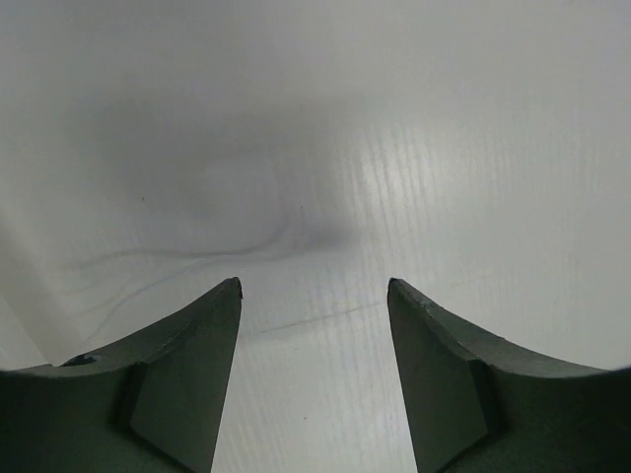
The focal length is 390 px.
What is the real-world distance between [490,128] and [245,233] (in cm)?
11.8

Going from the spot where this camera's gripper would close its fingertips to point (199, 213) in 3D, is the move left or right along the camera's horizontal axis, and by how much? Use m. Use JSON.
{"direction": "left", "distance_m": 0.049}

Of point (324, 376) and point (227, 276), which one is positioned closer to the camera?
point (227, 276)

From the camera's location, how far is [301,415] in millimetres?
204

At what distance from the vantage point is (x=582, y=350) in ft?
0.701

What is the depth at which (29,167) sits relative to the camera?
0.153 meters

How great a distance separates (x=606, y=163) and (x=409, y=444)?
17.9cm

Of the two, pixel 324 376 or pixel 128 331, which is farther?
pixel 324 376

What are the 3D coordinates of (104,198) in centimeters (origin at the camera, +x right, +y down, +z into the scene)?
(-8.9, -1.8, 16.0)

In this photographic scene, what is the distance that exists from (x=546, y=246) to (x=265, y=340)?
0.482ft

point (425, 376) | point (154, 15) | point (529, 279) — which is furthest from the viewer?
point (529, 279)

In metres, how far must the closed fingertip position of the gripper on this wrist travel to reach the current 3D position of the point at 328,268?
0.033

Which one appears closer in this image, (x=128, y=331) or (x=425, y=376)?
(x=425, y=376)

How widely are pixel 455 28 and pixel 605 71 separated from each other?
0.073 m

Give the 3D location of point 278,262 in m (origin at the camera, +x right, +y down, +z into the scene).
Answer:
(-0.018, 0.009, 0.177)

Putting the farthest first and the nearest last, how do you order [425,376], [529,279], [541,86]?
1. [529,279]
2. [541,86]
3. [425,376]

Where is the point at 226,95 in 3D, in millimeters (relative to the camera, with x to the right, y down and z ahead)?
(-37, -59, 154)

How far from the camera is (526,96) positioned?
16.7 cm

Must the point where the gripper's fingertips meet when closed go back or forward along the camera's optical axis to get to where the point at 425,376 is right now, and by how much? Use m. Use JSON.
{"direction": "back", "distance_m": 0.049}

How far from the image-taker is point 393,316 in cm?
14.1

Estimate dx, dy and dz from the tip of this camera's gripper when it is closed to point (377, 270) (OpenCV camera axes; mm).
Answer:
(30, -4, 35)

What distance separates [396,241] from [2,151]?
167 millimetres

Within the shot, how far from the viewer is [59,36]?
141mm

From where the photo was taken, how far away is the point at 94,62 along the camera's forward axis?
0.475 ft

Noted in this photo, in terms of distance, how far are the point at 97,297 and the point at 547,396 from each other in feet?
0.585

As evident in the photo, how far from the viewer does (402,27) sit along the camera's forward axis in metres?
0.153

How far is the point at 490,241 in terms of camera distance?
187mm
